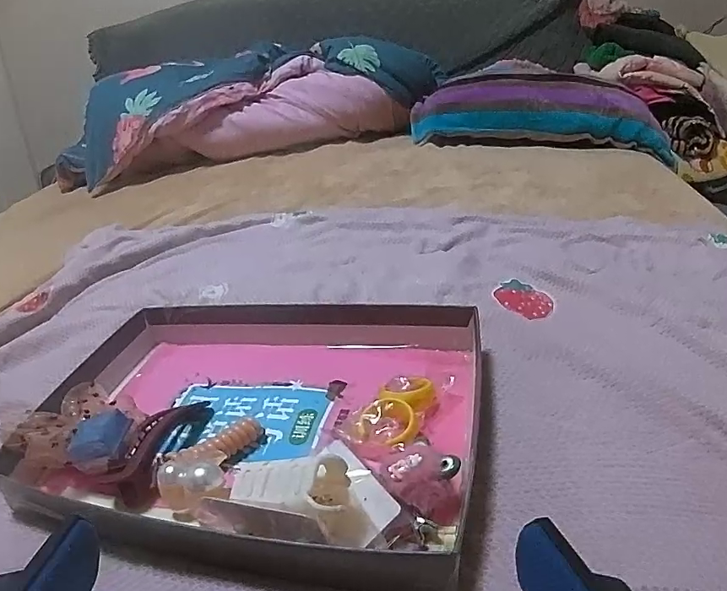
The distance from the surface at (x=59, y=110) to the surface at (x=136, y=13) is 72.0cm.
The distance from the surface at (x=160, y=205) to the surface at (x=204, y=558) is 91.5cm.
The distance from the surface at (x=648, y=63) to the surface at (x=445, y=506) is 162.9cm.
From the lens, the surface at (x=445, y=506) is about 25.0cm away.
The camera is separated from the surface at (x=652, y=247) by 55.5cm.
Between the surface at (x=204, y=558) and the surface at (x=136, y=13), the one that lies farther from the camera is the surface at (x=136, y=13).
